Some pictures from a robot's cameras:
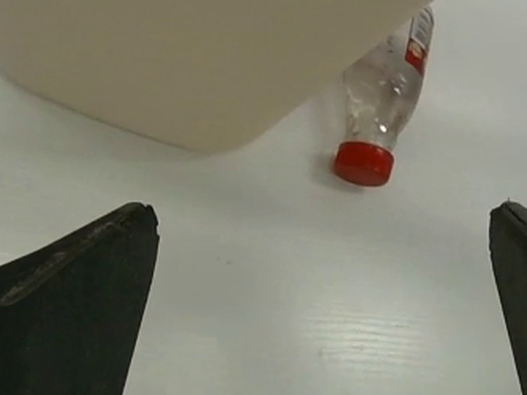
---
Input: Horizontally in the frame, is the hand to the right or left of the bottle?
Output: Left
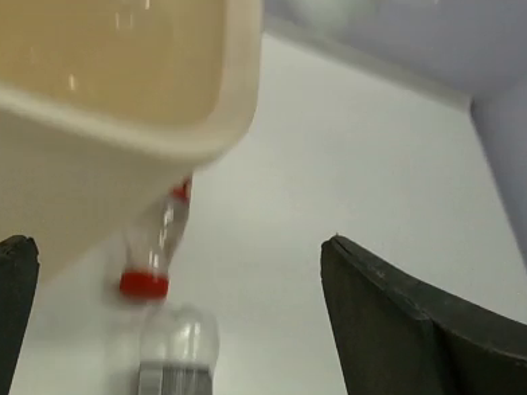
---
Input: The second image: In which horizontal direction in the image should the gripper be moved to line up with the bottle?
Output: Left
